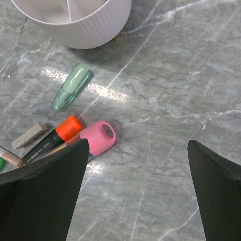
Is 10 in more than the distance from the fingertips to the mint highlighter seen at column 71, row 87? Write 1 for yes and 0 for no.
1

